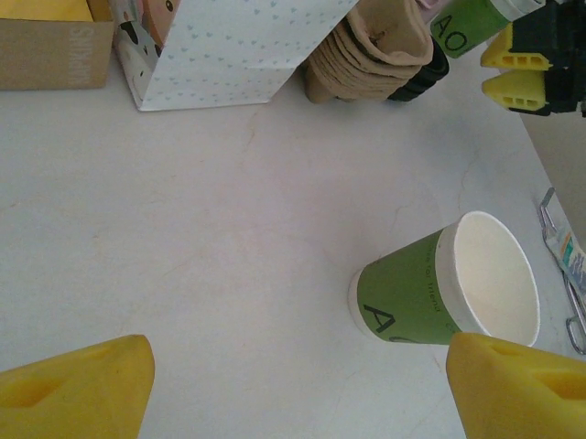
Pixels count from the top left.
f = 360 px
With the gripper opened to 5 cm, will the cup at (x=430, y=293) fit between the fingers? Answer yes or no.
no

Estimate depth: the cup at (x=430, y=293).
approximately 8.4 in

